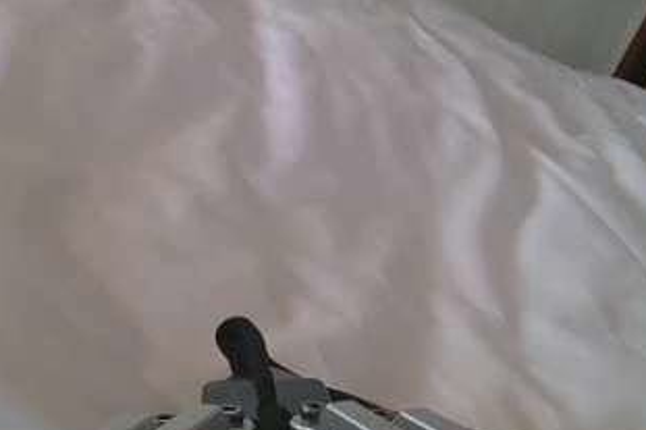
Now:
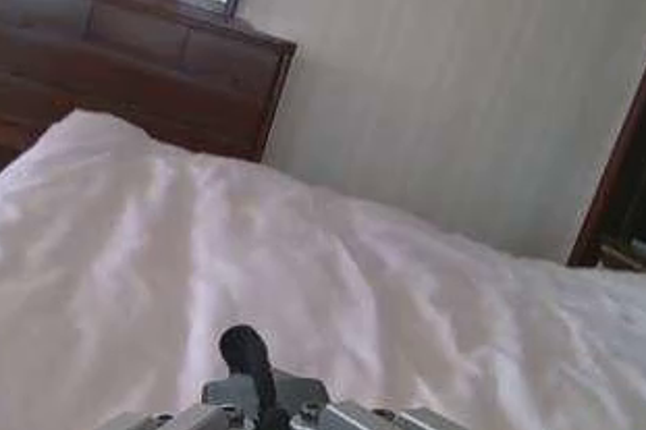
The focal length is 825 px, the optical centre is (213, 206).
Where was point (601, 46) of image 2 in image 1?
out of view
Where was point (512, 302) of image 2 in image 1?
[595, 103]
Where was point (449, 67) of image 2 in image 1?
out of view
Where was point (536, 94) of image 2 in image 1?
out of view
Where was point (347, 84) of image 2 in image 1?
out of view
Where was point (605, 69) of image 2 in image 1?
out of view
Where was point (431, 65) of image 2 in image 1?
out of view
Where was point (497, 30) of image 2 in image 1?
out of view
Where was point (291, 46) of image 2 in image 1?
out of view
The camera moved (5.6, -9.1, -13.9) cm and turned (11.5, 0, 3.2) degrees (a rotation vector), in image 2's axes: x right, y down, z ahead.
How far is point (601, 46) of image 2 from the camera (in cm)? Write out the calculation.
Same point in image 1: out of view, so can't triangulate
Depth by eye ≈ 354.6 cm
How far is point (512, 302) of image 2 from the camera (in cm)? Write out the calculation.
Same point in image 1: (595, 103)
Lens distortion: small
With the camera's turn undone = (595, 103) rotated by (-11.5, 0, -3.2) degrees = (591, 248)
Disparity in x = 591 − 512 = 79 px
Pixels from centre = 591 − 213 = 378 px
Depth = (focal length × move right − pixels from centre × move ahead) ÷ disparity = (825 × 5.6 − 378 × (-13.9)) ÷ 79 = (4620 − (-5254.2)) ÷ 79 = 9874.2 ÷ 79 = 125.0 cm
